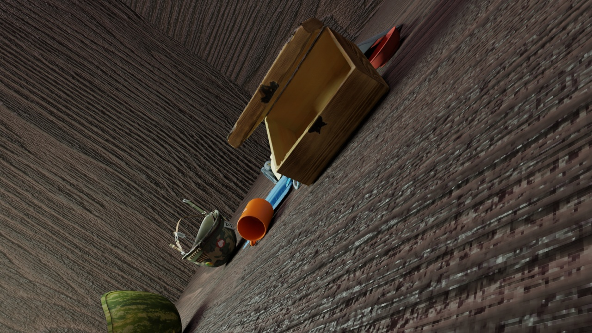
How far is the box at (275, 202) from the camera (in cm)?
126.3
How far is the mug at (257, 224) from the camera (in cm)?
112.9
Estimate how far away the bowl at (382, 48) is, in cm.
108.0
